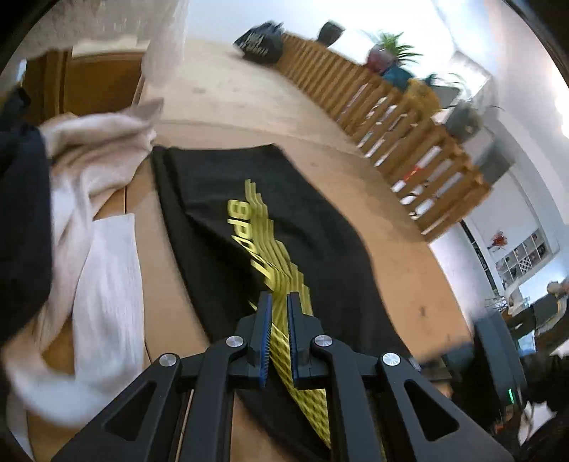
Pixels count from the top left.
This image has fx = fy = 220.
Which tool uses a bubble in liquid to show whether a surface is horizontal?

A spirit level

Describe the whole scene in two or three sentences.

A black gripper reaches over a wooden surface where a dark cloth with a yellow pattern lies spread out. Pale fabric is bunched up on the left, and a slatted wooden structure runs along the far edge. Plants and other blurry items are visible in the background.

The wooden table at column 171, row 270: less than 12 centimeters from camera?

no

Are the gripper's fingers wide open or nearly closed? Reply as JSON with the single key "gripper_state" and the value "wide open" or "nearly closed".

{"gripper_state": "nearly closed"}

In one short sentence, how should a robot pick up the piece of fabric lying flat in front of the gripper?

Pinch it gently at an edge or corner and lift slowly.

